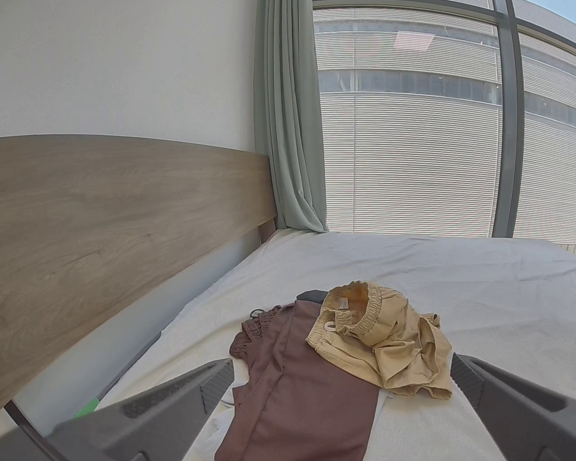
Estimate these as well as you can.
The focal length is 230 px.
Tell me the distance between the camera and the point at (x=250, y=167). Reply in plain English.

It's 47.5 inches away.

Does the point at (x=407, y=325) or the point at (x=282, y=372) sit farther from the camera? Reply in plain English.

the point at (x=407, y=325)

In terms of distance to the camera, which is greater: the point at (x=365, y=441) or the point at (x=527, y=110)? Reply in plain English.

The point at (x=527, y=110) is further away.

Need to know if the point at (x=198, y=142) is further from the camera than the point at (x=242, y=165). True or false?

false

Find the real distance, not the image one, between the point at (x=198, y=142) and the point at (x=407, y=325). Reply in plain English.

It's about 36.9 inches.

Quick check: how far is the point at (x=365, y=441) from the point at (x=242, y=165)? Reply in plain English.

Somewhere around 44.5 inches.

